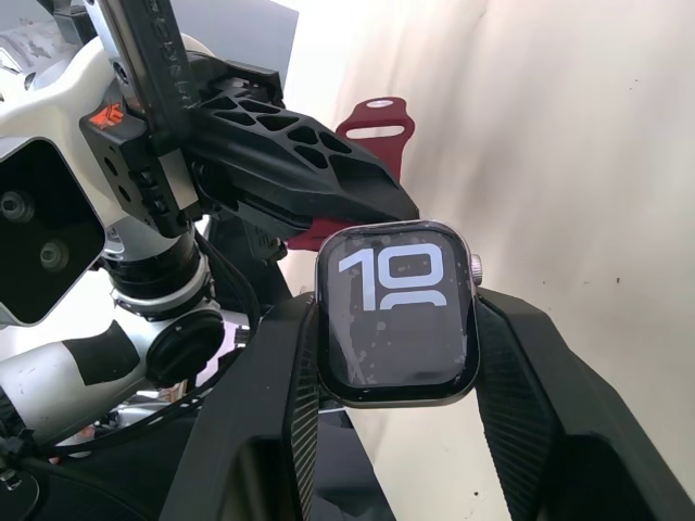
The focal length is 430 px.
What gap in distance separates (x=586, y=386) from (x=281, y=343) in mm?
49

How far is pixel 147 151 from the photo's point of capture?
0.370ft

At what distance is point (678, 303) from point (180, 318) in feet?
0.900

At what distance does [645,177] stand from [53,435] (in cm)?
32.7

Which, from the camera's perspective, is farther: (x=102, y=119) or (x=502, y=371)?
(x=102, y=119)

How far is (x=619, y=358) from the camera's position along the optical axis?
12.1cm

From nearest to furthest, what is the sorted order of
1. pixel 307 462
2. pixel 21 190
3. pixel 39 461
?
1. pixel 307 462
2. pixel 21 190
3. pixel 39 461

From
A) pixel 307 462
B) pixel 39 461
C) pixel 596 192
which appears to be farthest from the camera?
pixel 39 461

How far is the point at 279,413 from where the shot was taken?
60 mm

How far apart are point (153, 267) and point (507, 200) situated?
20.2cm

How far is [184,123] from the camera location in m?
0.115

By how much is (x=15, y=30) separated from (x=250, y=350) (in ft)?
0.514

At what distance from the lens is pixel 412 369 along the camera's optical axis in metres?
0.085

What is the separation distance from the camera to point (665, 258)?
0.113m

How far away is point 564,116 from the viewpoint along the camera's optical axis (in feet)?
0.499

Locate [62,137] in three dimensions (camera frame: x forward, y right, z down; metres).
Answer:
(0.120, -0.082, -0.035)

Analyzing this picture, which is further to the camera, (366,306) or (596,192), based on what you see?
(596,192)

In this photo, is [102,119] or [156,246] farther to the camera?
[156,246]

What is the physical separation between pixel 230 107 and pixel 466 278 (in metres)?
0.080

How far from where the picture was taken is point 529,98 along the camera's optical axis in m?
0.170

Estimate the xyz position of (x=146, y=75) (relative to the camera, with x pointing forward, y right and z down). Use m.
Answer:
(0.103, -0.050, -0.045)

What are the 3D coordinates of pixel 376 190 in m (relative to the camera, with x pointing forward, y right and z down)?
(0.111, 0.007, -0.018)

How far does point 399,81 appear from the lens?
0.949ft
